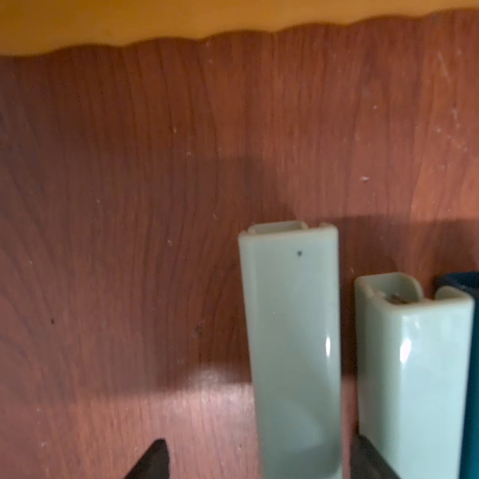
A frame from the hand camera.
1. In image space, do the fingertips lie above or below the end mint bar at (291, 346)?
below
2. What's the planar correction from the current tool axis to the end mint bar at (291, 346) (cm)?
right 0.8 centimetres, up 2.9 centimetres
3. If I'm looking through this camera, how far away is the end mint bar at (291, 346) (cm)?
8.9 centimetres
